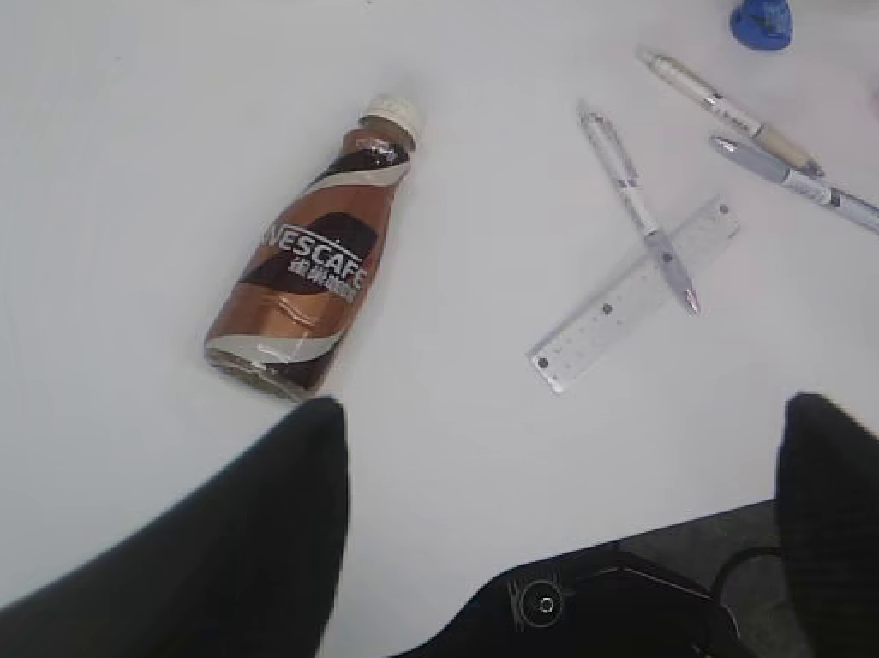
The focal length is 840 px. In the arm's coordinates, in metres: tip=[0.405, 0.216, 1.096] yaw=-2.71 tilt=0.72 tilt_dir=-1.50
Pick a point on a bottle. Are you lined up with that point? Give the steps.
Bottle: at (280, 329)
Where the gripper would land, going straight down: (352, 481)
Error right in the picture ≈ -0.043 m
Error up in the picture ≈ 0.065 m
Picture right, in the arm's axes = (cos(yaw), sin(yaw)) = (cos(-2.71), sin(-2.71)) = (-0.908, -0.418)
Picture up, in the arm's axes = (-sin(yaw), cos(yaw)) = (0.418, -0.908)
Move = error right × picture right + error up × picture up = -0.043 × (-0.908, -0.418) + 0.065 × (0.418, -0.908) = (0.066, -0.041) m
Target = tip + move = (0.405, 0.216) + (0.066, -0.041) = (0.471, 0.175) m
Distance to move = √(0.066² + (-0.041)²) = 0.078 m
Lined up (within 0.02 m)? 0.078 ≥ 0.02, so no
